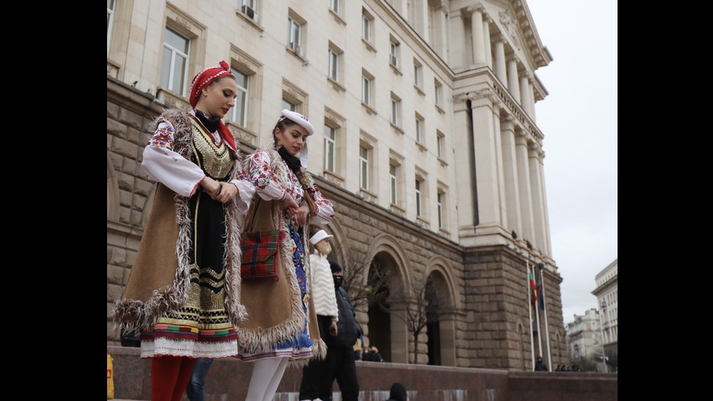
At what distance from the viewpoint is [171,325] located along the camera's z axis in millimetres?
2769

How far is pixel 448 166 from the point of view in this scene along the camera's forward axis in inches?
1137

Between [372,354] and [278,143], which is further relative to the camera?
[372,354]

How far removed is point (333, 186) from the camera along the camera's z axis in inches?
722

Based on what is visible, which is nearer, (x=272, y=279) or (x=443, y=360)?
(x=272, y=279)

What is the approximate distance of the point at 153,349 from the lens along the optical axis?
2780 mm

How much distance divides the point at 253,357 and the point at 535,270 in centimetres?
3251

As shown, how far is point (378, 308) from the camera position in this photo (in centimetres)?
2395

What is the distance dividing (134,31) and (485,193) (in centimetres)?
2063

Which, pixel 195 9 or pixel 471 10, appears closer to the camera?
pixel 195 9

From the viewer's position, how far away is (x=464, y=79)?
31.1 m

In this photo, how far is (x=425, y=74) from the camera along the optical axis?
1107 inches

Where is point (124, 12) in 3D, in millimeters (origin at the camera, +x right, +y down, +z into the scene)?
(-4995, -4049, 12649)

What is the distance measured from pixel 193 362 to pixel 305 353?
71cm

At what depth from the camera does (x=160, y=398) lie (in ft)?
9.02

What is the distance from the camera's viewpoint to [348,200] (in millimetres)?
19116

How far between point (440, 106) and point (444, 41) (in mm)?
4418

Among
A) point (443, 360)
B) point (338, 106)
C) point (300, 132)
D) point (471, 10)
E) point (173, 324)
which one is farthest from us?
point (471, 10)

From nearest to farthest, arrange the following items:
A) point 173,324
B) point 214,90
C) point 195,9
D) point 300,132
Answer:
point 173,324 < point 214,90 < point 300,132 < point 195,9

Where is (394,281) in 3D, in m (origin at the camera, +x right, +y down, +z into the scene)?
(1.48, 3.11, 22.45)

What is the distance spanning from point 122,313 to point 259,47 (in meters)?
15.0

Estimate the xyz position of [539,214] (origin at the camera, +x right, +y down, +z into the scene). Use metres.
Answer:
(11.92, 0.92, 37.90)

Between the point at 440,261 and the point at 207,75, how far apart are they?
75.9 feet
